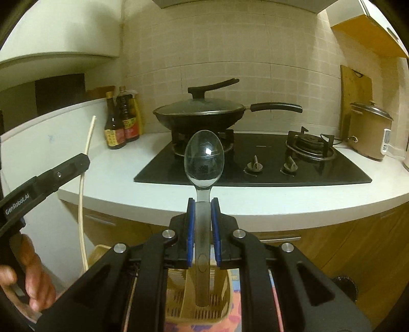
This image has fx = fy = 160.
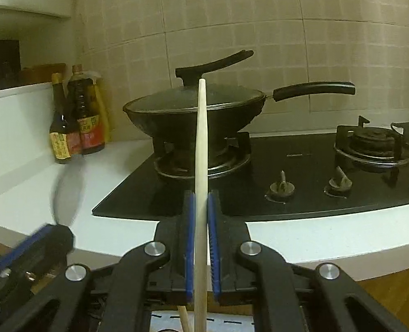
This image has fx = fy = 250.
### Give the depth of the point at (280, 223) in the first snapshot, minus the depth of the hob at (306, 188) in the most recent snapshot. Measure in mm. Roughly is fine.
-138

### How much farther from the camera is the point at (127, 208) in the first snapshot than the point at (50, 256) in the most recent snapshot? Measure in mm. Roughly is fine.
203

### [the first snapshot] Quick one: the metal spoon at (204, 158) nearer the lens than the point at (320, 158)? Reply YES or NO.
YES.

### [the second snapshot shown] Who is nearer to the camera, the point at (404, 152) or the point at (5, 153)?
point at (404, 152)

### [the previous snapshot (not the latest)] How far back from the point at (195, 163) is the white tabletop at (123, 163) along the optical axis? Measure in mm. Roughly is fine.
383

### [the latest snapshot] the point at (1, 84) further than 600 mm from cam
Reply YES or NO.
YES.

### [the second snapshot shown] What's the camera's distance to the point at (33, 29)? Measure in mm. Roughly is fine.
750

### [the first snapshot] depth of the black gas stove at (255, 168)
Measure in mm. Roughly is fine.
375

